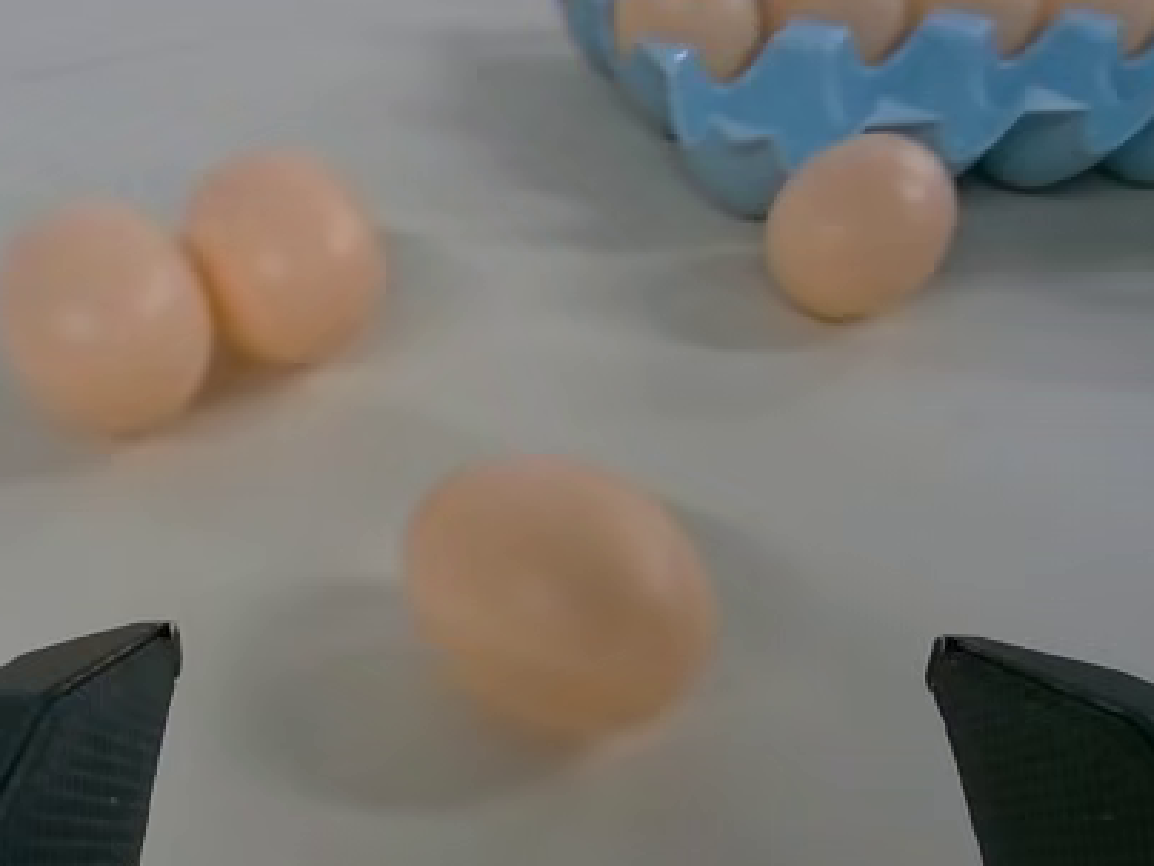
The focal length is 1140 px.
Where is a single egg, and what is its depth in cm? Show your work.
Position in the image: (558, 593)
Endpoints: (409, 601), (715, 601)
Apparent span = 715 - 409 = 306 px
Actual span ≈ 4.3 cm
Depth = focal length × actual span / apparent span = 1140 × 4.3 / 306 = 16.0 cm
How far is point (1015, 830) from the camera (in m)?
0.09
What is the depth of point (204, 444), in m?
0.22
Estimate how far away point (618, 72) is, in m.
0.34
